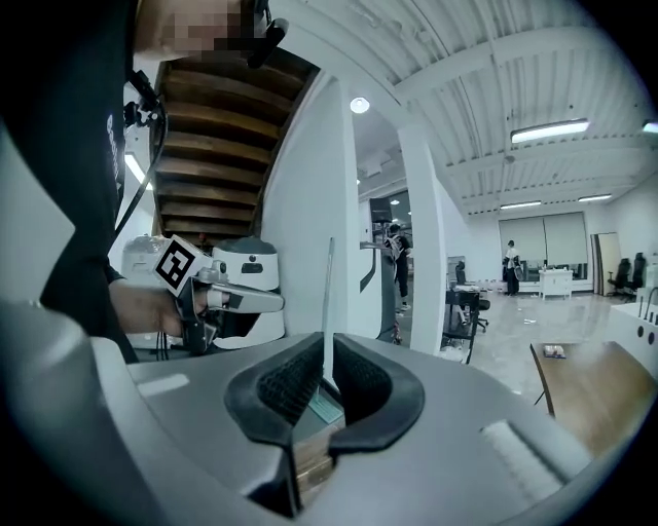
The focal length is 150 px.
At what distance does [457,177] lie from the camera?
2.46m

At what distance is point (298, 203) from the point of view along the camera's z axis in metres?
1.21

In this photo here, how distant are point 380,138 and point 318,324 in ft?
19.72

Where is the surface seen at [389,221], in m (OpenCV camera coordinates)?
(0.762, -0.465, 1.889)

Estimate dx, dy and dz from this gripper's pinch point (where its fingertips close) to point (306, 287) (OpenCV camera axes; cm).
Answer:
(-15.2, 15.4, 96.3)

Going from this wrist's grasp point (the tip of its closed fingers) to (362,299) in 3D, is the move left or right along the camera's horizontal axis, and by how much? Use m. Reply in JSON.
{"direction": "right", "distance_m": 0.259}

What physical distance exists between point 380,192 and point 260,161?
7.05 m

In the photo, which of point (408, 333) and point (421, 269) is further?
point (408, 333)

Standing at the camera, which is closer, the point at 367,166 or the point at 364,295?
the point at 364,295

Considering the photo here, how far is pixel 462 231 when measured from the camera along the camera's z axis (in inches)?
183.02

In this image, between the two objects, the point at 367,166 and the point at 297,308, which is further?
the point at 367,166

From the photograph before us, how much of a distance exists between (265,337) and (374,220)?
5.733 feet

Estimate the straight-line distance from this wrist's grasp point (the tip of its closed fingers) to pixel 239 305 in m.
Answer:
0.14

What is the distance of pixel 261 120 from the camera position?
110.7 centimetres

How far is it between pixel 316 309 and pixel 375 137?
5870mm

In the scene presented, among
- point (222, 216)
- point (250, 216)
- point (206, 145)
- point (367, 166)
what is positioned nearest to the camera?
point (206, 145)

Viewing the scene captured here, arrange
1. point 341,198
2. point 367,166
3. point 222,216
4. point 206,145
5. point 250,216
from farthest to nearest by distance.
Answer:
point 367,166
point 250,216
point 222,216
point 206,145
point 341,198

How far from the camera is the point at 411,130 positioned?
1225 millimetres

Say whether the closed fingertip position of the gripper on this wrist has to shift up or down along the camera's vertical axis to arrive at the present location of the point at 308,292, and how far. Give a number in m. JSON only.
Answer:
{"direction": "down", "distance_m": 0.185}

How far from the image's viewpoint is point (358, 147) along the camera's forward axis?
496.6cm

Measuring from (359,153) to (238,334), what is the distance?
6.71m

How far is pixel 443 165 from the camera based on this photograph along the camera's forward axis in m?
2.08

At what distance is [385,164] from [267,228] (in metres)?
6.32

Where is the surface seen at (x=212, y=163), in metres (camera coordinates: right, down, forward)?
(-1.198, -0.960, 1.220)

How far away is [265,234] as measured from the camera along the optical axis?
1987 millimetres

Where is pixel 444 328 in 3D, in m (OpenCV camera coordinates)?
(1.458, 0.896, 1.606)

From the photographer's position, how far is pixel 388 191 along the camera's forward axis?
23.131ft
